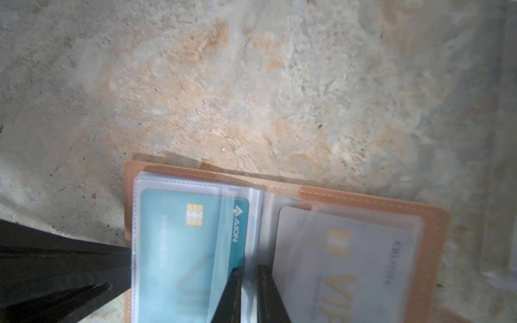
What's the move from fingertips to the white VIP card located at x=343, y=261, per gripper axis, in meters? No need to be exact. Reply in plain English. Should be 0.05 m to the right, 0.01 m up and 0.00 m forward.
